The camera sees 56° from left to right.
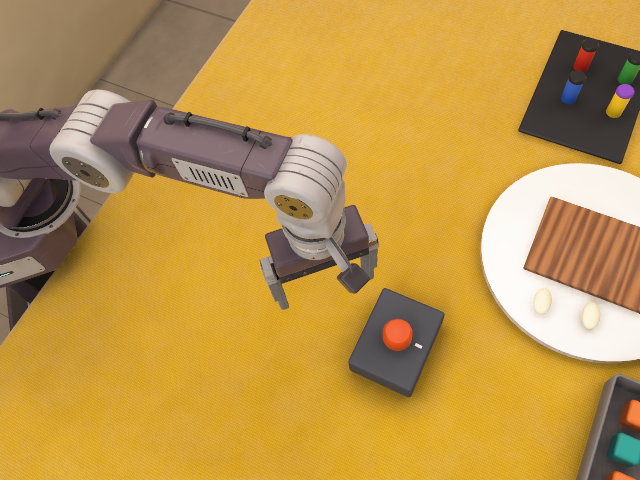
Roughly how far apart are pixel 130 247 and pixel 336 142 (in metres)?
0.406

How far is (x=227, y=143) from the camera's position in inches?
22.64

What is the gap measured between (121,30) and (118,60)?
0.111m

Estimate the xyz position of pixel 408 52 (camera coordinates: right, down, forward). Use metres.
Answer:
(0.173, -0.366, 1.177)

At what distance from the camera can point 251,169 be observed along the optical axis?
558mm

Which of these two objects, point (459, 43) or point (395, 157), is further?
point (459, 43)

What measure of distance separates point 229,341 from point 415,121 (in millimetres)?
516

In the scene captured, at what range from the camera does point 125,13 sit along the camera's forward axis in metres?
2.264

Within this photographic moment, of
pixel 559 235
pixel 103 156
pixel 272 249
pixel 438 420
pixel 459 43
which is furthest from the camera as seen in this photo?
pixel 459 43

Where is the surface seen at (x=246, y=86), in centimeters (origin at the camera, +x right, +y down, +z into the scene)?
(-14.3, -29.8, 117.1)

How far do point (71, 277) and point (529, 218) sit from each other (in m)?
0.764

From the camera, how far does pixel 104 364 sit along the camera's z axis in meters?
0.940

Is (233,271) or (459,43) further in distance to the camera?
(459,43)

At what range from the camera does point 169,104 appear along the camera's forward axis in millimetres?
2181

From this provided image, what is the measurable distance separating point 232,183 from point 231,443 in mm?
451

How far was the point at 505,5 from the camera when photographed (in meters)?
1.212

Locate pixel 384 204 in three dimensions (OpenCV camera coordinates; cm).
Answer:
(11.0, -6.1, 102.8)

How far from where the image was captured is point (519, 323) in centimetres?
90.1

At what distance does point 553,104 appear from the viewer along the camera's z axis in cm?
108.3

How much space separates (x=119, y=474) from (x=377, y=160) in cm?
64.9

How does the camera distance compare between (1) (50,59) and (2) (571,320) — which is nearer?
(2) (571,320)

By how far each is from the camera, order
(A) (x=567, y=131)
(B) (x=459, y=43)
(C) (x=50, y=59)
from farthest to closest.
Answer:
(C) (x=50, y=59), (B) (x=459, y=43), (A) (x=567, y=131)

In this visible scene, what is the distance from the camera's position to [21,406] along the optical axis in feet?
3.019
